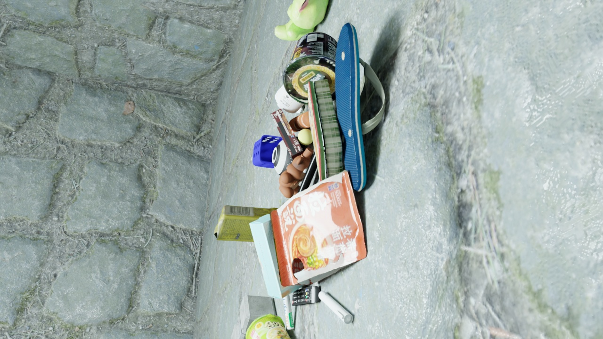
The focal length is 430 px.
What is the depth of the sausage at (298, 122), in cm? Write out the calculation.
Opposite edges: (289, 123), (309, 118)
Physical span ≈ 5.2 cm
Span in pixels = √((309 − 289)² + (123 − 118)²) = 21 px
Depth = focal length × physical span ÷ span in pixels = 430 × 5.2 ÷ 21 = 106.5 cm
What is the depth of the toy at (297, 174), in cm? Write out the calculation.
Opposite edges: (309, 145), (288, 198)
Physical span ≈ 13.7 cm
Span in pixels = √((309 − 288)² + (198 − 145)²) = 57 px
Depth = focal length × physical span ÷ span in pixels = 430 × 13.7 ÷ 57 = 103.4 cm
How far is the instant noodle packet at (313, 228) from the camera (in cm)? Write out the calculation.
Opposite edges: (308, 188), (331, 274)
Physical span ≈ 16.9 cm
Span in pixels = √((331 − 308)² + (274 − 188)²) = 89 px
Depth = focal length × physical span ÷ span in pixels = 430 × 16.9 ÷ 89 = 81.7 cm
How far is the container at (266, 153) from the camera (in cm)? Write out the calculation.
Opposite edges: (270, 135), (260, 167)
Physical span ≈ 10.0 cm
Span in pixels = √((270 − 260)² + (167 − 135)²) = 34 px
Depth = focal length × physical span ÷ span in pixels = 430 × 10.0 ÷ 34 = 126.5 cm
